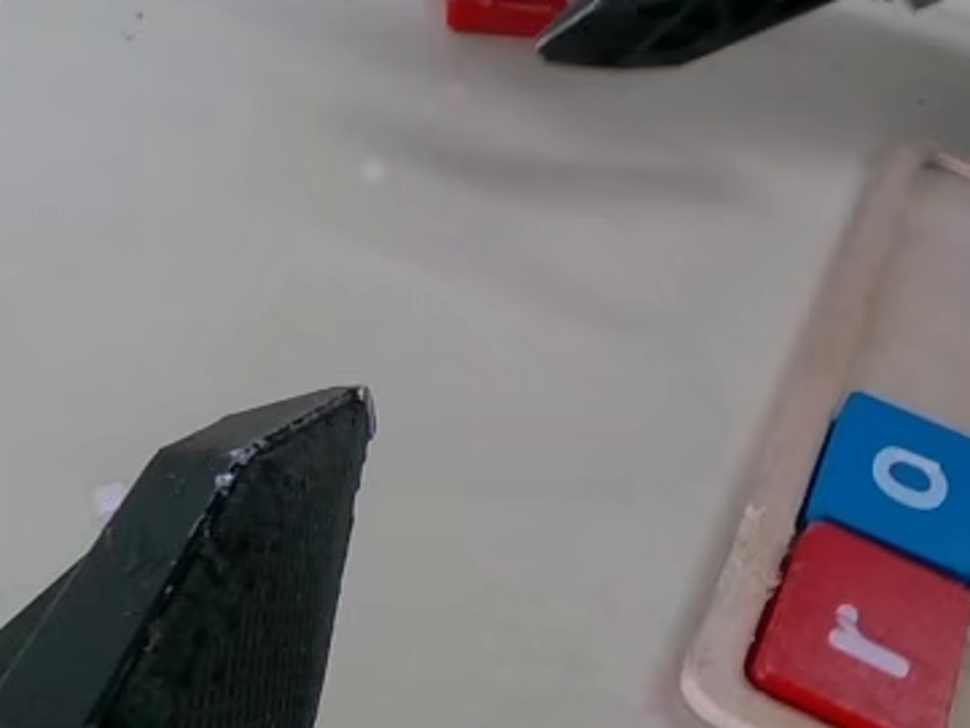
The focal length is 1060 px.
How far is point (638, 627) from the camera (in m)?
0.170
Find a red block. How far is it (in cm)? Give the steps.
Pixel: (861, 643)
Edges: (778, 599), (956, 681)
Size in the image = √((956 - 778)² + (681 - 599)²) = 196 px
Actual size ≈ 3.1 cm
Depth = focal length × actual size / size in the image = 1060 × 3.1 / 196 = 16.8 cm
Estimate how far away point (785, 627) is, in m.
0.167
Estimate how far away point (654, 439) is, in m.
0.196
